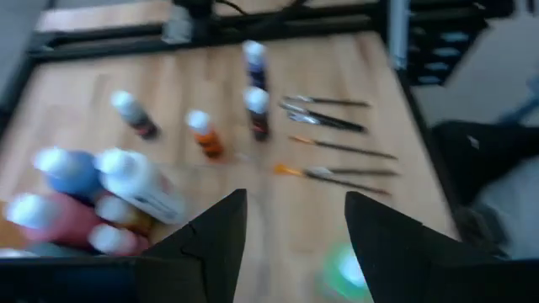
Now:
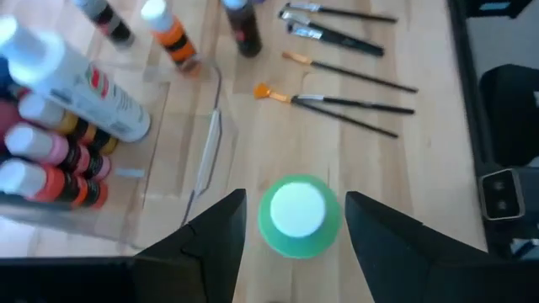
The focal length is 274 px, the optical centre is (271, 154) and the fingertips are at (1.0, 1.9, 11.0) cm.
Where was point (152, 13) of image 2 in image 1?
[197, 123]
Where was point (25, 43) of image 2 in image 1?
[125, 164]
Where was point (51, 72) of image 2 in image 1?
[137, 183]
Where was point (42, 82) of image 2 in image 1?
[130, 191]
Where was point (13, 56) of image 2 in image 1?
[116, 175]
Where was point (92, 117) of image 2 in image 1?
[155, 211]
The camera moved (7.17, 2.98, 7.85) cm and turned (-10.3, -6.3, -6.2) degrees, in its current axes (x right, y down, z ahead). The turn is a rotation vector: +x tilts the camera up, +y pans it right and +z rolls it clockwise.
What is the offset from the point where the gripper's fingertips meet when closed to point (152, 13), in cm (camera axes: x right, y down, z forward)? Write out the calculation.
In image 1: (197, 123)
Lens distortion: small
Corrected for the turn = (197, 123) rotated by (10.3, 6.3, 6.2) degrees = (233, 66)
Shift in x = 233 - 152 = 81 px
Pixels from centre = 233 - 271 = -38 px
Depth = (focal length * move right - pixels from centre * move ahead) / shift = (274 * 7.17 - (-38) * 7.85) / 81 = (1964.58 - (-298.3)) / 81 = 2262.88 / 81 = 27.9 cm
Right of the camera ~ -12.4 cm
Down from the camera ~ -14.5 cm
From the fingertips = (right, down, depth) - fingertips = (-12.4, -14.5, 27.9) - (1.0, 1.9, 11.0) = (-13.4, -16.4, 16.9) cm
Would closing now pinch that exact spot? no
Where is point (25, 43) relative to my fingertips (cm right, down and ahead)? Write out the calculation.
In image 1: (125, 164)
Lens distortion: small
Corrected for the turn = (125, 164) rotated by (10.3, 6.3, 6.2) degrees = (162, 101)
Shift in x = 162 - 25 = 137 px
Pixels from centre = 162 - 271 = -109 px
Depth = (focal length * move right - pixels from centre * move ahead) / shift = (274 * 7.17 - (-109) * 7.85) / 137 = (1964.58 - (-855.65)) / 137 = 2820.23 / 137 = 20.6 cm
Right of the camera ~ -18.8 cm
Down from the camera ~ -8.4 cm
From the fingertips = (right, down, depth) - fingertips = (-18.8, -8.4, 20.6) - (1.0, 1.9, 11.0) = (-19.8, -10.3, 9.6) cm
Would closing now pinch that exact spot? no
